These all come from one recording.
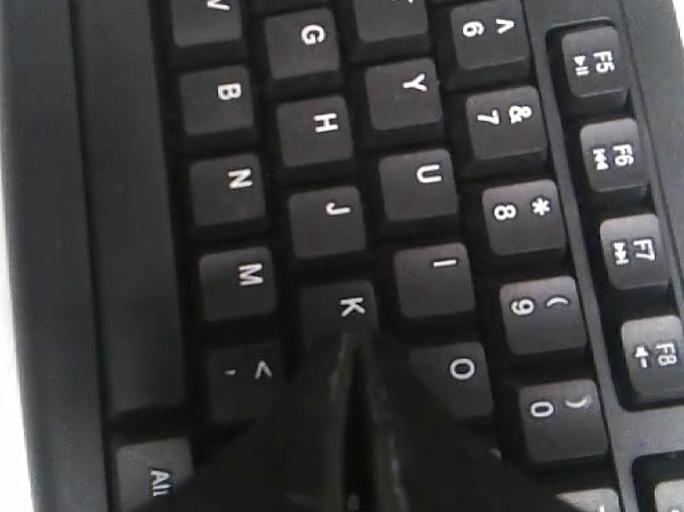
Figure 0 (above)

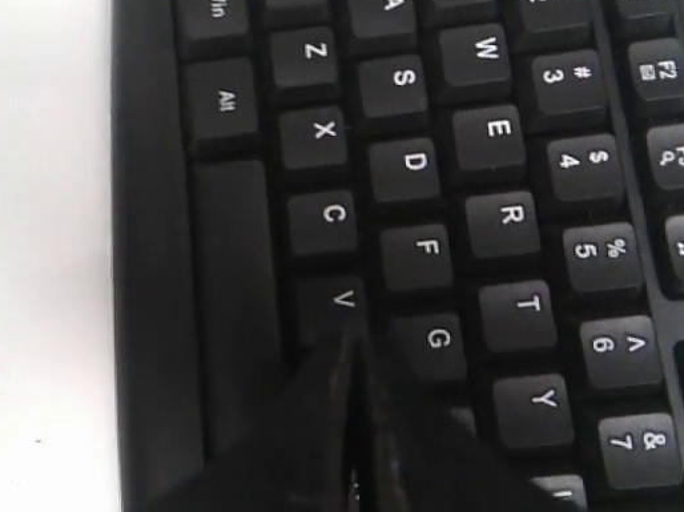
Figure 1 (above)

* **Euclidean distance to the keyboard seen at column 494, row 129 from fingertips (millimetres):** 69
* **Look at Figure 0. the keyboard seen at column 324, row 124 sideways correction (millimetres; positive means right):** -6
